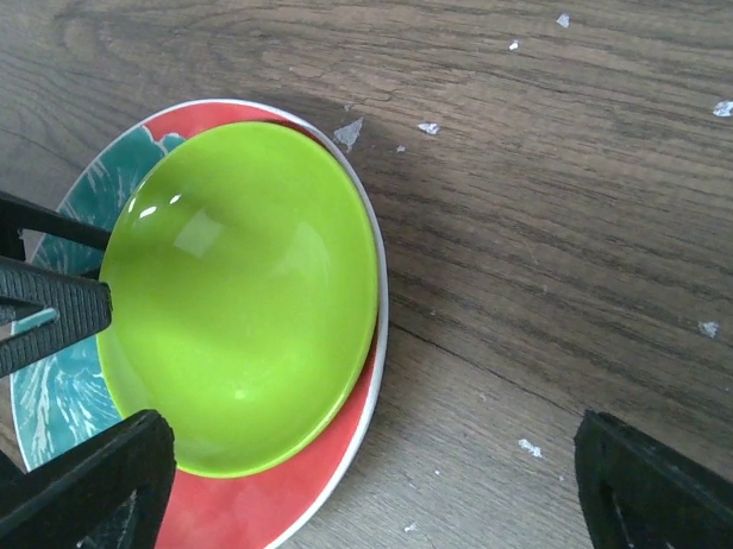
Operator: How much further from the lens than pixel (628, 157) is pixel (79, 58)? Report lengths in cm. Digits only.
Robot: 15.1
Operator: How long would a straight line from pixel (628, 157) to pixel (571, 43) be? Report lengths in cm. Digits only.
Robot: 6.0
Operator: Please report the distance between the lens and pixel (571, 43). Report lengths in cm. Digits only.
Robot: 20.4
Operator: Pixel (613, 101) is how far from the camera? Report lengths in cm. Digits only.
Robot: 19.3
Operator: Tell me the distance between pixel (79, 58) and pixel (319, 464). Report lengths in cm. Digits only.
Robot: 34.3
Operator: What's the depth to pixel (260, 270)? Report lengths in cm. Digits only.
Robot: 22.1
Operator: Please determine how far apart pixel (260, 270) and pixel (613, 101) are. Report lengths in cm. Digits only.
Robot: 17.2
